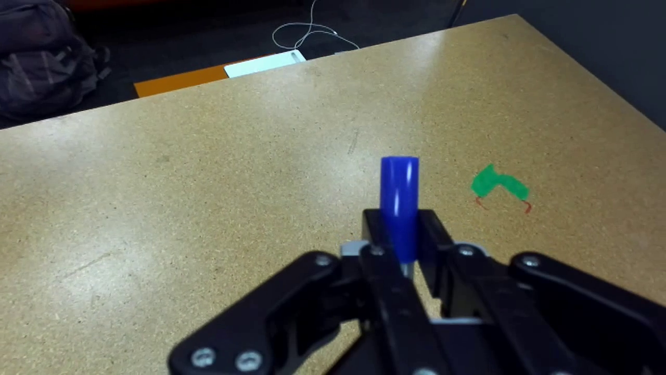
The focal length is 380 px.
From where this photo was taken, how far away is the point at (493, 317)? 8.9 cm
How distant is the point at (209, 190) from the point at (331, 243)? 14.6 cm
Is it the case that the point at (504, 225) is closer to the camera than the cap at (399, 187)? no
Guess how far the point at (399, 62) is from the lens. 61.0 cm
